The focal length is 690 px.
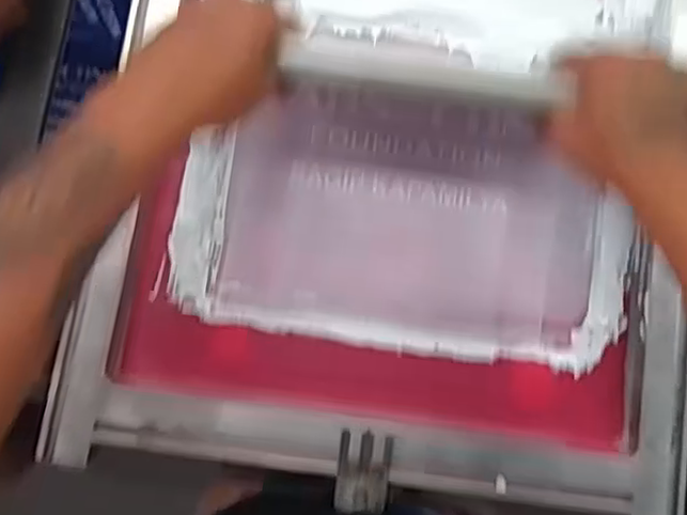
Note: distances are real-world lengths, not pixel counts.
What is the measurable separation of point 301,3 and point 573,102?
0.268 metres

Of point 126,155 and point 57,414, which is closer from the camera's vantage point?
point 126,155

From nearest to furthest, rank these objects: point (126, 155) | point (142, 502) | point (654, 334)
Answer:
point (126, 155) → point (654, 334) → point (142, 502)

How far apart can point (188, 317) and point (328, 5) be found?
0.284m

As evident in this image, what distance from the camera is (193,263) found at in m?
0.576

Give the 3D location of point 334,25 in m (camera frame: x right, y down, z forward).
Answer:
(-0.007, -0.199, 0.566)

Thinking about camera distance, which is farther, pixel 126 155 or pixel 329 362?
pixel 329 362

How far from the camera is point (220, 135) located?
0.570 metres

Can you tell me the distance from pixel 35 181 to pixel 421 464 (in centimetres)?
35.3

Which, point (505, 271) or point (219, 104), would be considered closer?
point (219, 104)

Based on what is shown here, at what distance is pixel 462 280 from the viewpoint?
569mm

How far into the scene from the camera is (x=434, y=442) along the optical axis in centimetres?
55.6

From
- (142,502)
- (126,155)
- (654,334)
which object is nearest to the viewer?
(126,155)

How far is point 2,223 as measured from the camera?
1.099 feet

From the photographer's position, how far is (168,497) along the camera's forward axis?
0.674 m

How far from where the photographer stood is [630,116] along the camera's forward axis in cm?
38.6

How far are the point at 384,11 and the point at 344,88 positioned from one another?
78mm

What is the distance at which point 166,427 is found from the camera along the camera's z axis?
0.557m

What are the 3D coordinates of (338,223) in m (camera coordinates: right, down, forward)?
(-0.003, -0.030, 0.571)

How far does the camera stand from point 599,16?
54.6 centimetres

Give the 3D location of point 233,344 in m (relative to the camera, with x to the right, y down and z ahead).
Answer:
(-0.085, 0.066, 0.573)

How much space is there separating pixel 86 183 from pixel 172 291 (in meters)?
0.232

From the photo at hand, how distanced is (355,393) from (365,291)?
8.0cm
